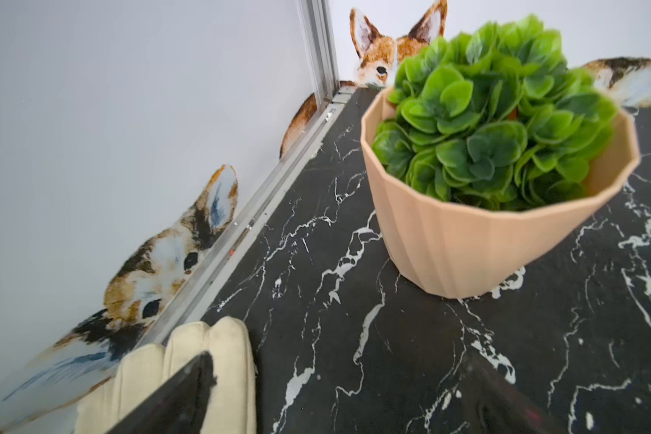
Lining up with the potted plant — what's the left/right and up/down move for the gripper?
Right 8.4 cm, up 6.0 cm
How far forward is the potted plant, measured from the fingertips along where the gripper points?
7.1 cm
